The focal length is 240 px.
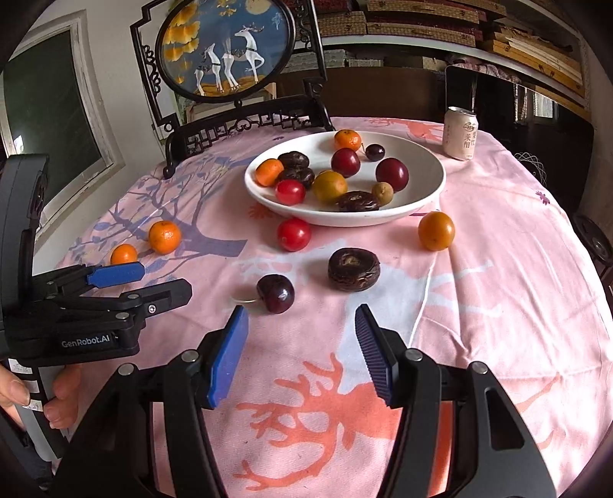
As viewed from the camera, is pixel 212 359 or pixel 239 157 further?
pixel 239 157

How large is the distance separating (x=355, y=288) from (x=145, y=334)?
0.634 ft

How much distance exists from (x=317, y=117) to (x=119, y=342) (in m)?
0.538

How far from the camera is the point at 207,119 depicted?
0.448 m

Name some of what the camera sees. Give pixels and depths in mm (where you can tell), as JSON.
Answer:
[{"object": "smooth orange round fruit", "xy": [436, 230], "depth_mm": 184}, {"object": "pink tree-and-deer print cloth", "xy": [498, 290], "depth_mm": 151}, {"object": "glossy red plum", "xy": [293, 234], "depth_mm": 212}, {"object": "wrinkled dark brown flattened fruit", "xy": [354, 269], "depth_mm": 174}, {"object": "wide white ceramic dish", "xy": [435, 168], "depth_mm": 252}, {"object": "pale stem", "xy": [245, 301]}]

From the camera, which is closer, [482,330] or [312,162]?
[482,330]

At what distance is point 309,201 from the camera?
0.264 m

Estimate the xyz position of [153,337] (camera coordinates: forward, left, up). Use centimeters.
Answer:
(17.1, 13.6, -7.9)

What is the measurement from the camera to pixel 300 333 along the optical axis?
0.539 ft

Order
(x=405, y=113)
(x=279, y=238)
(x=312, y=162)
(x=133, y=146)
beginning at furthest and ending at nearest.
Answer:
(x=133, y=146)
(x=405, y=113)
(x=312, y=162)
(x=279, y=238)

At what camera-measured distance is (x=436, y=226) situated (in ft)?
0.602

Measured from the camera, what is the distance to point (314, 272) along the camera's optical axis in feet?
0.662

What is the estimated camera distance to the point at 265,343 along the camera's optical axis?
6.35 inches

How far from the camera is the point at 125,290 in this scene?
0.215 metres

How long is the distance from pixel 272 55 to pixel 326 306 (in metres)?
0.506

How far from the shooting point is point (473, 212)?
22.5 cm

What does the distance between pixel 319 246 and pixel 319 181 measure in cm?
7.3

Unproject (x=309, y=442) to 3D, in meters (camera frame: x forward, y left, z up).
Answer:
(0.107, -0.004, -0.115)
